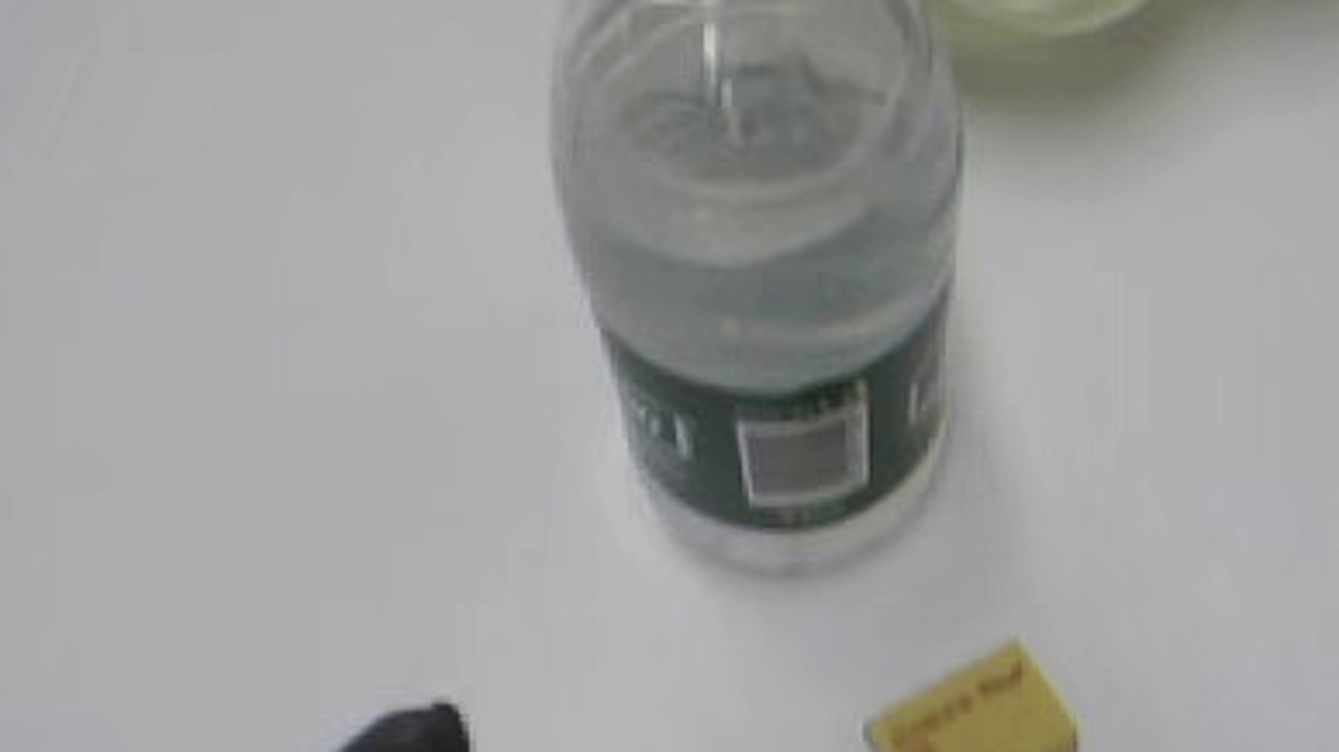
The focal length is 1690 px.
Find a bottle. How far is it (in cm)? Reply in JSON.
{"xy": [754, 101], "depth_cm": 21.2}
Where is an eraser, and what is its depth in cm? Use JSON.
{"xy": [978, 733], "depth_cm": 28.8}
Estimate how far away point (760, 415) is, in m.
0.25
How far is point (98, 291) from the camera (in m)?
0.34
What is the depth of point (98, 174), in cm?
35.9
